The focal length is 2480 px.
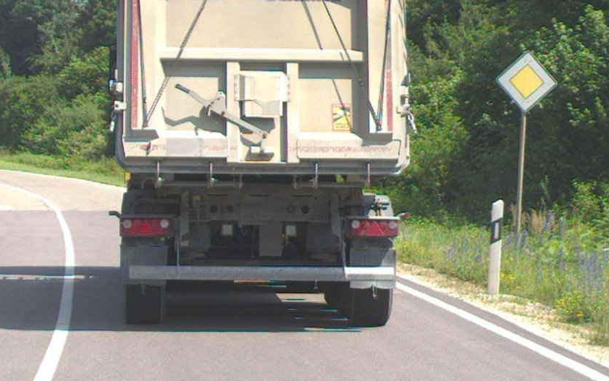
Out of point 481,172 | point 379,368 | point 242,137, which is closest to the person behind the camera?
point 379,368

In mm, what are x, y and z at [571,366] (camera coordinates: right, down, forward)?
(2024, 1329, 18814)

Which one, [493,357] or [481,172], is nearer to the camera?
[493,357]

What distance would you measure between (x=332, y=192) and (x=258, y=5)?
172 cm

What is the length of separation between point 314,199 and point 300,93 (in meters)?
1.18

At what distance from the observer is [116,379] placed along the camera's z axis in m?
17.4

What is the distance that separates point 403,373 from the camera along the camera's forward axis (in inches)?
722

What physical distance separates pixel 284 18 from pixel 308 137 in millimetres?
1110

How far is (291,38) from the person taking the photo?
69.1ft

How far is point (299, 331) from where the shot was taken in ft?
73.1

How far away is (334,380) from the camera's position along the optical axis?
17451 millimetres

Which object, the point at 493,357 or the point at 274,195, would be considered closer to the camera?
the point at 493,357

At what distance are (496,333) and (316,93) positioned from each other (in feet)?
9.78

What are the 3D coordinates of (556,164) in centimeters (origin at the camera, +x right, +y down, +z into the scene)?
(531, -55, 5231)

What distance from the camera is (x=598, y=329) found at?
24.2 meters

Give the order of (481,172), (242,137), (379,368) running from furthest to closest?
(481,172) > (242,137) > (379,368)

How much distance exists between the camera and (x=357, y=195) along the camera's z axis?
70.3 feet

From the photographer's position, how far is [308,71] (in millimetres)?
20948

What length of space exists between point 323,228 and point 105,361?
13.2ft

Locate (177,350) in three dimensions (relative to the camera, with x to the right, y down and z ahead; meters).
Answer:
(-1.02, 1.26, 19.80)

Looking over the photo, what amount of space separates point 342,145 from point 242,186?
3.02ft

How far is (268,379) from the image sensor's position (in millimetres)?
17611

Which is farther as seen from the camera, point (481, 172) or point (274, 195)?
point (481, 172)
